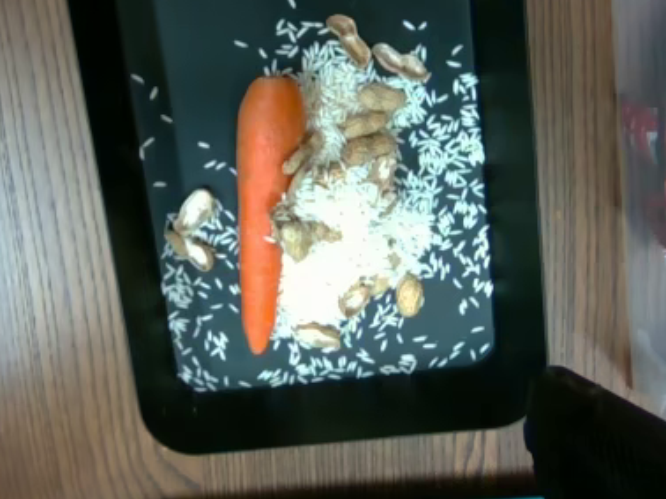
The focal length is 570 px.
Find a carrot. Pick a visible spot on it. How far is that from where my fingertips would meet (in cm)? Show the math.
Where the fingertips would meet: at (252, 390), depth ≈ 9.5 cm
Carrot: at (273, 120), depth ≈ 25.5 cm
Forward = object depth - fingertip depth = 25.5 - 9.5 = 16.0 cm
Right of the fingertips ≈ 0.8 cm
Down from the fingertips ≈ -6.3 cm
Straight-line distance = √(forward² + right² + down²) = √(16.0² + 0.8² + (-6.3)²) = 17.2 cm
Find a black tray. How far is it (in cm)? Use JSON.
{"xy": [469, 397], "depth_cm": 29.5}
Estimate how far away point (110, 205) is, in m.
0.286
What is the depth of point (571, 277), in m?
0.288
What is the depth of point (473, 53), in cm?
27.0
